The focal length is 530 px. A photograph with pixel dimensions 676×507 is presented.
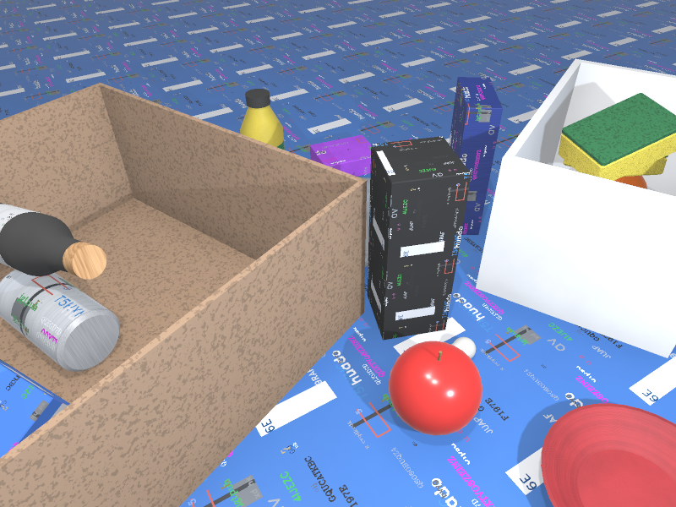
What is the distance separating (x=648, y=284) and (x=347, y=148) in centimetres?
46.0

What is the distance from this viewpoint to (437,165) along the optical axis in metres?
0.45

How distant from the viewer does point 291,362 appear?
0.49 metres

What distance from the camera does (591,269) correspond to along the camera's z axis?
521 mm

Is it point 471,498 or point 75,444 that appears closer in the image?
point 75,444

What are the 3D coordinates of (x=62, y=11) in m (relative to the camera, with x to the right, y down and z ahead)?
(-0.784, -0.688, 1.514)

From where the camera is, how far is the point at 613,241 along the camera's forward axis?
1.617 ft

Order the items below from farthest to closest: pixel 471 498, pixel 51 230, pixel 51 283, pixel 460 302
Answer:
1. pixel 460 302
2. pixel 51 283
3. pixel 51 230
4. pixel 471 498

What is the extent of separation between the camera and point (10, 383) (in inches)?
14.31

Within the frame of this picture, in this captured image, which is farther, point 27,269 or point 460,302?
point 460,302

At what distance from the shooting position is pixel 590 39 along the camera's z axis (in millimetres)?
1263

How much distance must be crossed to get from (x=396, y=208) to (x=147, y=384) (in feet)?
0.78

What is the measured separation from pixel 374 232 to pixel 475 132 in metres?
0.18

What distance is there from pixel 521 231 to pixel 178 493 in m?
0.40

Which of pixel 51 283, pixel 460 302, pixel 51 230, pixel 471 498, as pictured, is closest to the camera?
pixel 471 498

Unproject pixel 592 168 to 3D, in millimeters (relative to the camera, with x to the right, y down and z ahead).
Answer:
(261, -87, 546)

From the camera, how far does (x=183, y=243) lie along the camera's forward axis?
681mm

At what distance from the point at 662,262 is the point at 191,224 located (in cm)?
53.7

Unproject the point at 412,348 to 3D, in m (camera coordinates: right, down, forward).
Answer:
(0.065, 0.083, 0.463)

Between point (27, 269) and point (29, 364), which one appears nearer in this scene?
point (27, 269)

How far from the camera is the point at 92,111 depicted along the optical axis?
2.176 feet

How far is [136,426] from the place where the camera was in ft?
1.14

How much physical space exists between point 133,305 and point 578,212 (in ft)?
1.56
